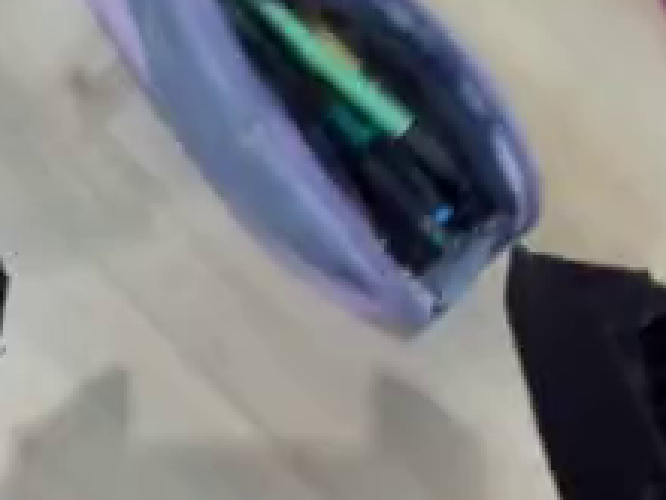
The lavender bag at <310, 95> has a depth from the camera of 455 mm.
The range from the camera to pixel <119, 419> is 459 mm.
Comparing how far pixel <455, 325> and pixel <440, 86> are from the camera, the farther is pixel <455, 325>.
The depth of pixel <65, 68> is 472 mm.
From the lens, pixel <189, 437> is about 465 mm away.
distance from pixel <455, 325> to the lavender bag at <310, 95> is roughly 122 mm
